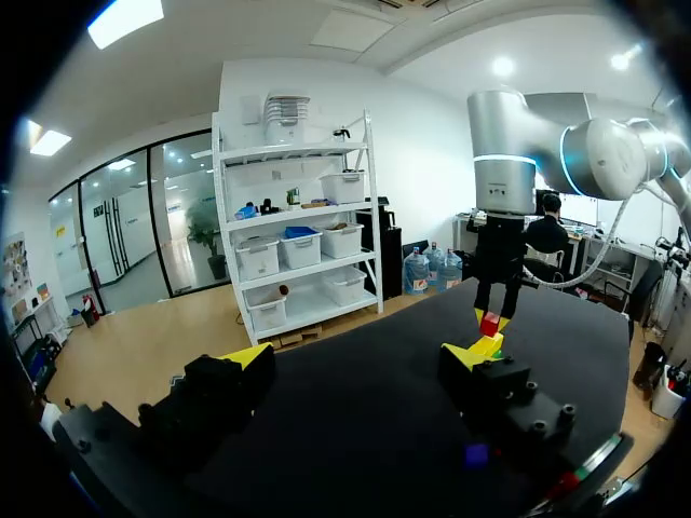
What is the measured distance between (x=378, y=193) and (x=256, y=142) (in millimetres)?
1300

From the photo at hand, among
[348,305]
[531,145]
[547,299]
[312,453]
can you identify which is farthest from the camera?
[348,305]

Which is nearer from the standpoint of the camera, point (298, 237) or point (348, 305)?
point (298, 237)

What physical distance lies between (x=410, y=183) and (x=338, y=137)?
1149 millimetres

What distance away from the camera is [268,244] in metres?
1.44

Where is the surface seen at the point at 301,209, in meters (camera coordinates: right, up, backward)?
(-0.383, 0.382, -1.551)

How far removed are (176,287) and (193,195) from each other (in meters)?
1.37

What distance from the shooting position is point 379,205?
212.7 centimetres

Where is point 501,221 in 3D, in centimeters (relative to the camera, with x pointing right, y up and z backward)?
(20.3, 5.9, -26.7)

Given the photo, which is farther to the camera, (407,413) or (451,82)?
(451,82)

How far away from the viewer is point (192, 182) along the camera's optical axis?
234.6 centimetres

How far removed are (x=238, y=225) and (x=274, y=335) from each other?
2.802ft

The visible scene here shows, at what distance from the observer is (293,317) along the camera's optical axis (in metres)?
1.72

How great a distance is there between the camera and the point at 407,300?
7.201 ft

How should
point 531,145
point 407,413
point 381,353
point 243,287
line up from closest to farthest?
point 531,145 → point 407,413 → point 381,353 → point 243,287

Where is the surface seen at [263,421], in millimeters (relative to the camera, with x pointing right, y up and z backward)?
(-158, -272, -299)

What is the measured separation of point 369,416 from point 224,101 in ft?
7.52

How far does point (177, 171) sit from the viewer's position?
218.5cm

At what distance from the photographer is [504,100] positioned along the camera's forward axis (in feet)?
0.64

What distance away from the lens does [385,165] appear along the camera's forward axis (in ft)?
7.29

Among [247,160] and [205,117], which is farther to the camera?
[205,117]

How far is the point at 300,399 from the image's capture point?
0.35m

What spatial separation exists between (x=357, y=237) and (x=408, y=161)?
4.035 ft
